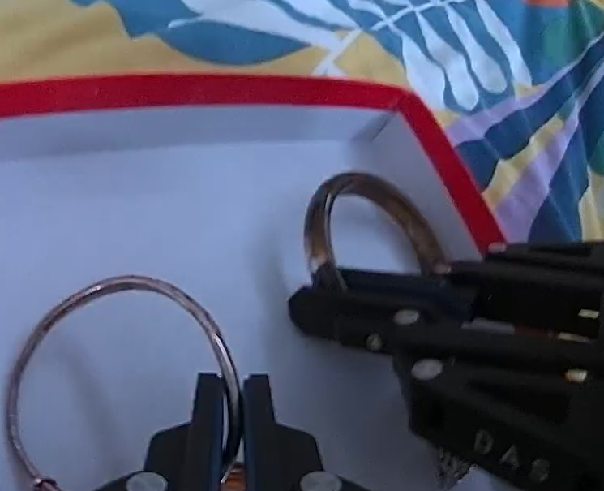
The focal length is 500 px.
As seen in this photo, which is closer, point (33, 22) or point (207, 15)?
point (33, 22)

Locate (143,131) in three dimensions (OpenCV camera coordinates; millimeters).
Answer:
(-59, -44, 178)

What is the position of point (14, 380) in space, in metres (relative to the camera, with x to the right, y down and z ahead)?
(-0.083, 0.040, 0.124)

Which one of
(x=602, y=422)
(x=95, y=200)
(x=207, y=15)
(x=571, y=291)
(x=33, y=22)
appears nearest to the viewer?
(x=602, y=422)

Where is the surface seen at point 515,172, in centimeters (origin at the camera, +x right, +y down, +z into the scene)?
(13.2, -4.4, 28.4)

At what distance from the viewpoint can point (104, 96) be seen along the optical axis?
0.157 metres

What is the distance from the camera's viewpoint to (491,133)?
303mm

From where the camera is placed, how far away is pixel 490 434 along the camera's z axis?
0.317 feet

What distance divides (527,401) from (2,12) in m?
0.261

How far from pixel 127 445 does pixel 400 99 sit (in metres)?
0.192

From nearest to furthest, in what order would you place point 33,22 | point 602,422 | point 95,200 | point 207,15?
point 602,422 < point 95,200 < point 33,22 < point 207,15

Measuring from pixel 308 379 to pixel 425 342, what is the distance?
5.5 cm

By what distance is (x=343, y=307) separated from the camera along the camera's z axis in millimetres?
161

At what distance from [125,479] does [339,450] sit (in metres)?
0.100

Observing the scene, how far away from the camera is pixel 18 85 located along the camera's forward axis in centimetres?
13.5

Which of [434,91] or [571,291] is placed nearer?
[571,291]

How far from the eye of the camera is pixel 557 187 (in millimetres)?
294

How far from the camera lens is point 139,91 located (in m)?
0.163

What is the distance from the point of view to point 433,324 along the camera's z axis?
140 mm

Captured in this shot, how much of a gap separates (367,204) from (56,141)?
0.137 metres

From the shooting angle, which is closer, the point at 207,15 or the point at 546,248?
the point at 546,248

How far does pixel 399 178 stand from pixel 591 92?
0.295m

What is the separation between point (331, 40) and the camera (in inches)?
10.60
